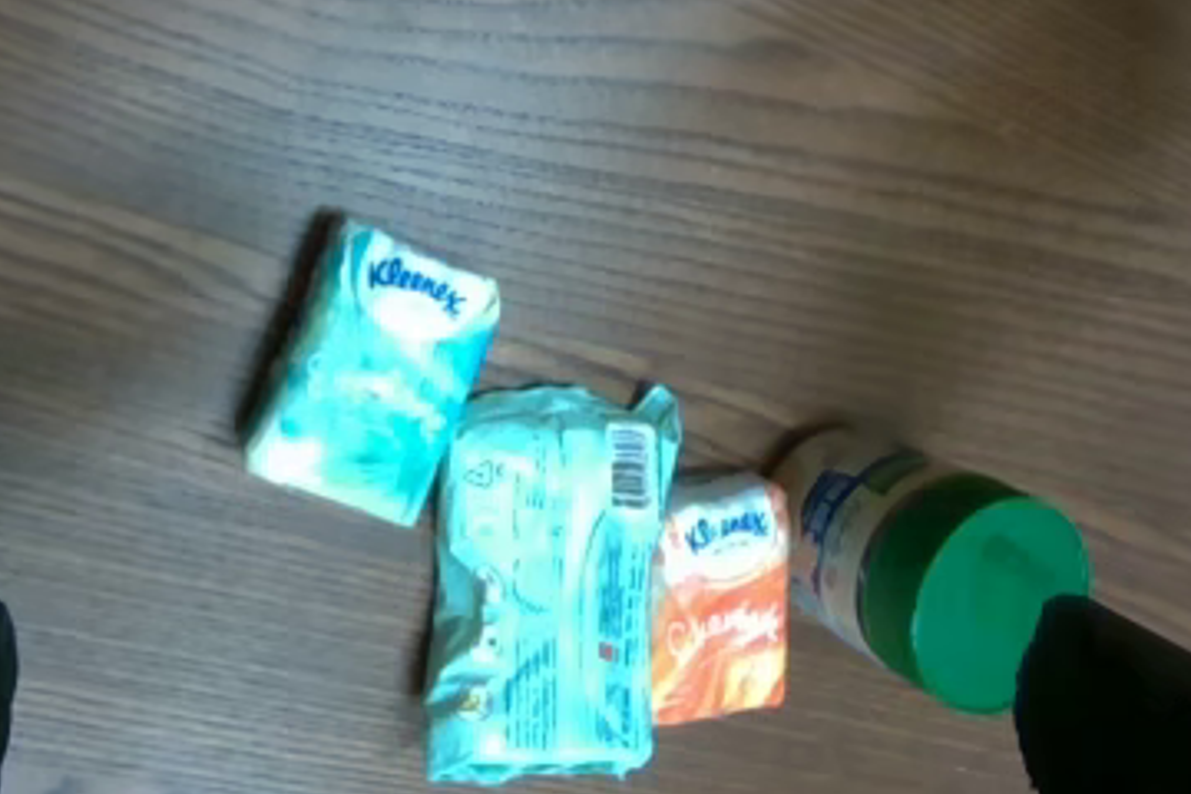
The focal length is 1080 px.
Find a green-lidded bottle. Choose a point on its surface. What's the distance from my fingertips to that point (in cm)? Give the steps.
Where the fingertips would meet: at (492, 639), depth: about 9.5 cm
Green-lidded bottle: at (937, 557), depth: about 30.0 cm
Forward = object depth - fingertip depth = 30.0 - 9.5 = 20.5 cm
Right of the fingertips: about 12.3 cm
Down from the fingertips: about 5.0 cm
Straight-line distance = sqrt(forward^2 + right^2 + down^2) = sqrt(20.5^2 + 12.3^2 + 5.0^2) = 24.4 cm
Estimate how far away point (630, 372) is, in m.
0.355
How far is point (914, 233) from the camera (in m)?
0.388
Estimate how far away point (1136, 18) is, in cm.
41.2
